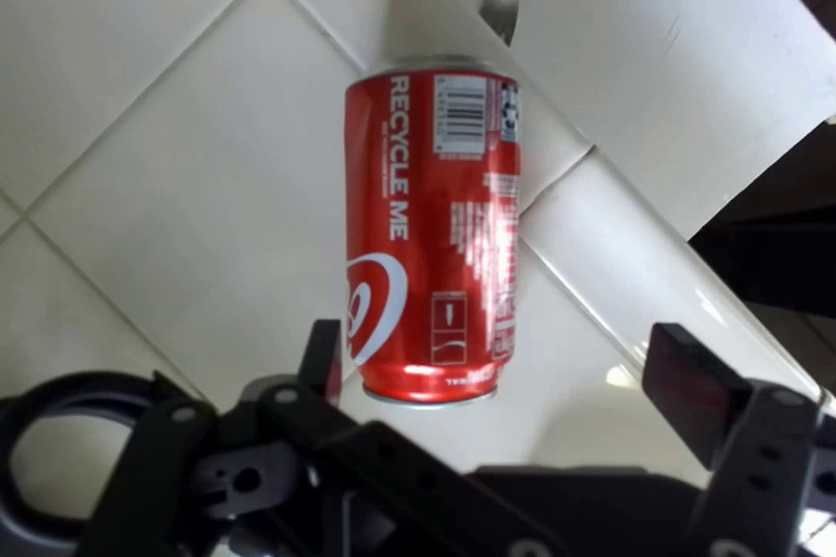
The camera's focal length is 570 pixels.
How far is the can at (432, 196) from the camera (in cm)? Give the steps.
Real size ≈ 11.4 cm
Edge pixels: (432, 67), (432, 404)
Size in the image = 404 − 67 = 337 px
Depth = focal length × real size / size in the image = 570 × 11.4 / 337 = 19.3 cm
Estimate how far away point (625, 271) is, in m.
0.253
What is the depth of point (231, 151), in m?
0.254
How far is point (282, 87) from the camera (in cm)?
25.0
